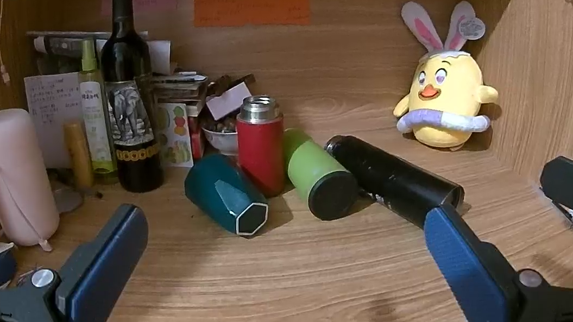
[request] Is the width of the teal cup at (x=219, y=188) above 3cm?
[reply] Yep.
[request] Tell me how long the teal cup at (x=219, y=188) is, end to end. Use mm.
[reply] About 105mm.
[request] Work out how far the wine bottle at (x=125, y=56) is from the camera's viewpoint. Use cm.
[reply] About 38.5cm.
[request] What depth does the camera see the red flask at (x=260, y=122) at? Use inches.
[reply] About 15.9in.
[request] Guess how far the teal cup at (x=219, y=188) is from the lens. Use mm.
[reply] About 351mm.
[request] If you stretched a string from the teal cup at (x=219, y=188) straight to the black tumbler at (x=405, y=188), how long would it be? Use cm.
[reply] About 21.0cm.
